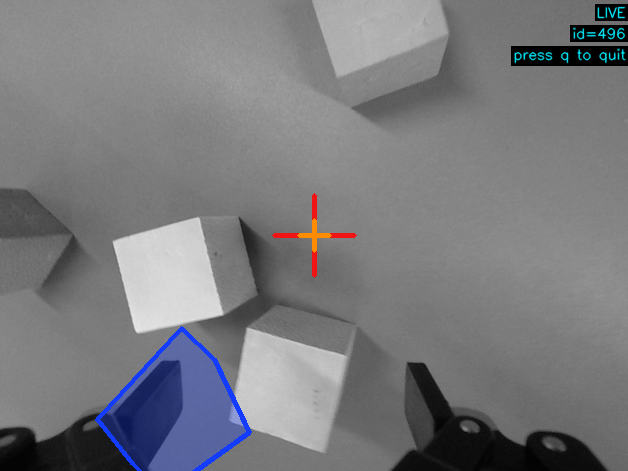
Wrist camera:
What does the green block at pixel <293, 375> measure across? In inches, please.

About 2.4 inches, judging by the image.

